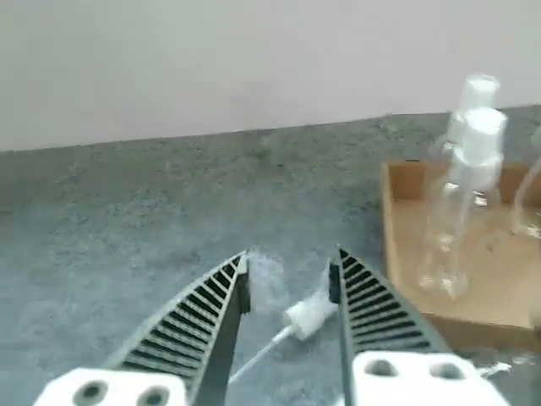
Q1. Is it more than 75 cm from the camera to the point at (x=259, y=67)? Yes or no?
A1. no

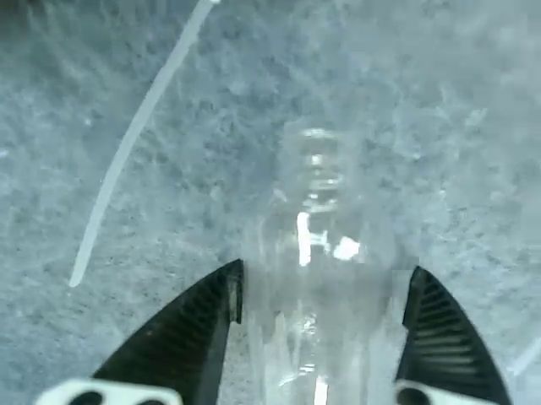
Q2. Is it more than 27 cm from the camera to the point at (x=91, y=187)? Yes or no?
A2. no

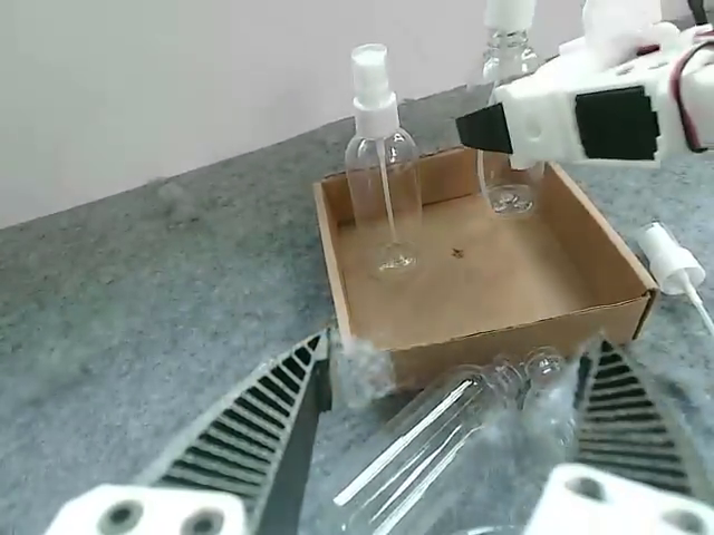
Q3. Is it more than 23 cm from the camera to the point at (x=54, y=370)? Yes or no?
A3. yes

